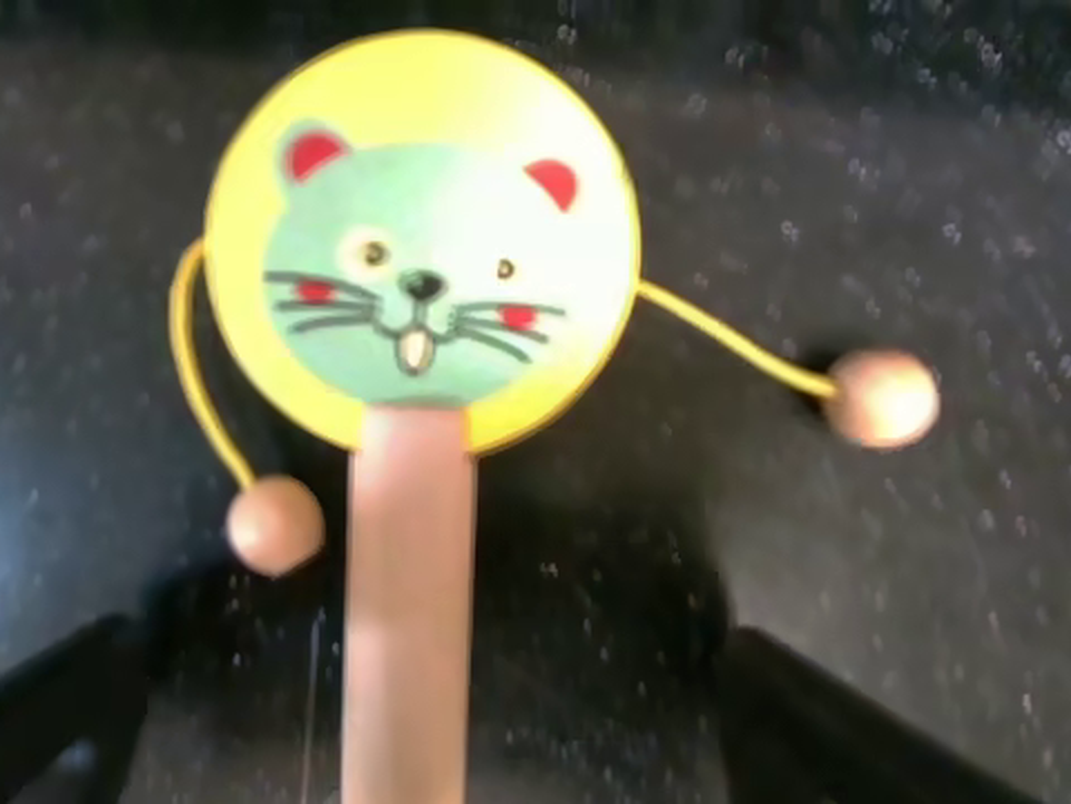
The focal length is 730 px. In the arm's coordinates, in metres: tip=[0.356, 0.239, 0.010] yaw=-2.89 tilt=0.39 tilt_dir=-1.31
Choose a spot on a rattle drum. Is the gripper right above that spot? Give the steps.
Rattle drum: at (422, 269)
Where the gripper would land: (431, 633)
Error right in the picture ≈ -0.001 m
Error up in the picture ≈ 0.047 m
Picture right, in the arm's axes = (cos(yaw), sin(yaw)) = (cos(-2.89), sin(-2.89)) = (-0.969, -0.249)
Picture up, in the arm's axes = (-sin(yaw), cos(yaw)) = (0.249, -0.969)
Move = error right × picture right + error up × picture up = -0.001 × (-0.969, -0.249) + 0.047 × (0.249, -0.969) = (0.013, -0.045) m
New position = tip + move = (0.356, 0.239) + (0.013, -0.045) = (0.369, 0.194) m
Distance to move = √(0.013² + (-0.045)²) = 0.047 m
Lined up (within 0.02 m)? 0.047 ≥ 0.02, so no
